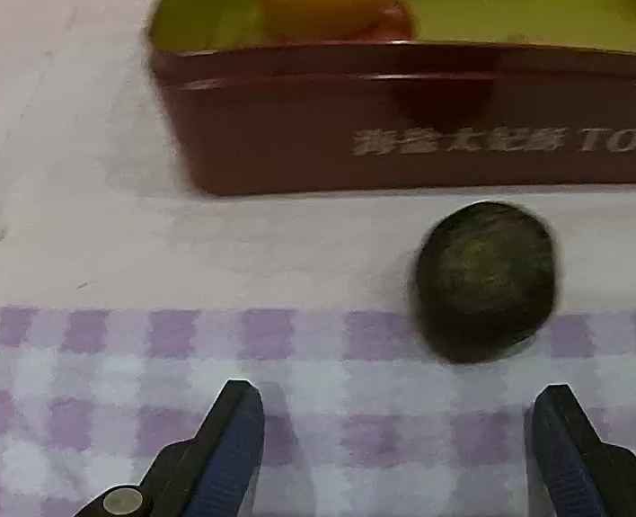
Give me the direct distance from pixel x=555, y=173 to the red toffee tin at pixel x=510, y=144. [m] approx. 0.021m
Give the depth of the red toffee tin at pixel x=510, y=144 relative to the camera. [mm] approx. 140mm
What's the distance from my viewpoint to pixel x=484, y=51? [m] approx. 0.116m
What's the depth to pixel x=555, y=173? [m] approx. 0.150m
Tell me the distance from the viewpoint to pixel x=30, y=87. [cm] approx. 20.0cm
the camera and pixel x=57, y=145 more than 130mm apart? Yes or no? yes
